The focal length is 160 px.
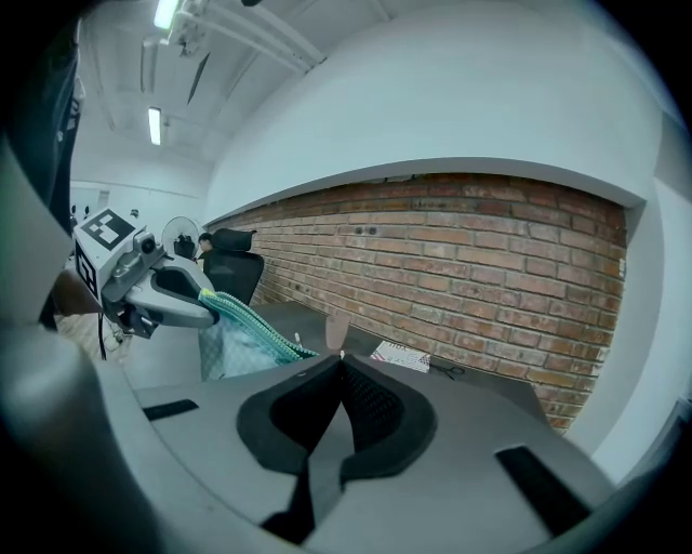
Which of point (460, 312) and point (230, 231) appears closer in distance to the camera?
point (460, 312)

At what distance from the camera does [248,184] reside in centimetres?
130.1

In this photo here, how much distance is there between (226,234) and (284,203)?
472 mm

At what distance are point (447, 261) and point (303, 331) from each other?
60.7 centimetres

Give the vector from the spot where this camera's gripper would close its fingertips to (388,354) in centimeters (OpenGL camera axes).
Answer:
(14.3, -19.4, -36.9)

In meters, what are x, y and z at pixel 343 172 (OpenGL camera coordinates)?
(-0.010, 0.443, -0.630)

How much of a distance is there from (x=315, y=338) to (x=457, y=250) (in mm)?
612

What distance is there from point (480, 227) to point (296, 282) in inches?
38.59

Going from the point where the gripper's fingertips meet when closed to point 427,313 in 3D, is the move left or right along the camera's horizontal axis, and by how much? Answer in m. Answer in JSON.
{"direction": "right", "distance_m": 0.313}

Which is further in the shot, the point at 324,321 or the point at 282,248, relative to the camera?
the point at 282,248

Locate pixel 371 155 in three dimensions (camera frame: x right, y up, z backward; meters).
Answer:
(0.100, 0.471, -0.547)

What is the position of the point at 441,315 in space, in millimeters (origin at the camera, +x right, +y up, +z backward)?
(348, -143, -533)

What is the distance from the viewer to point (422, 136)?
427 millimetres

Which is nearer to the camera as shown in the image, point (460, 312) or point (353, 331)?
point (460, 312)

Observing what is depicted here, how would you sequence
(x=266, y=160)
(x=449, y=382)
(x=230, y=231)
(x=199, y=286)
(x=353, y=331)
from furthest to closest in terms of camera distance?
(x=266, y=160) > (x=230, y=231) > (x=353, y=331) > (x=199, y=286) > (x=449, y=382)

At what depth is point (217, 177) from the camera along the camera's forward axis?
2.41m

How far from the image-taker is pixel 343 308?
0.79m

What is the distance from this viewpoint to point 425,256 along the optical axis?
1.878ft

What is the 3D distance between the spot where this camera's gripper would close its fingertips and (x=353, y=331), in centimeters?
62.3

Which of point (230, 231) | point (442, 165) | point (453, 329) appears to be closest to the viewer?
point (442, 165)

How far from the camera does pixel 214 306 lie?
144mm

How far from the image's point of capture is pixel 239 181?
4.877 ft

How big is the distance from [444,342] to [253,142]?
2.38 m

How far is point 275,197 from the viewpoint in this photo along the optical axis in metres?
1.06

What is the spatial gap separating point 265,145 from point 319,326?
5.222 feet

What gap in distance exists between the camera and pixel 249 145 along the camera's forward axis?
144.7 centimetres

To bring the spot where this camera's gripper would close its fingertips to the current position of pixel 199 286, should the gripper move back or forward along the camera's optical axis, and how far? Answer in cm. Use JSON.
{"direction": "forward", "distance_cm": 4.6}
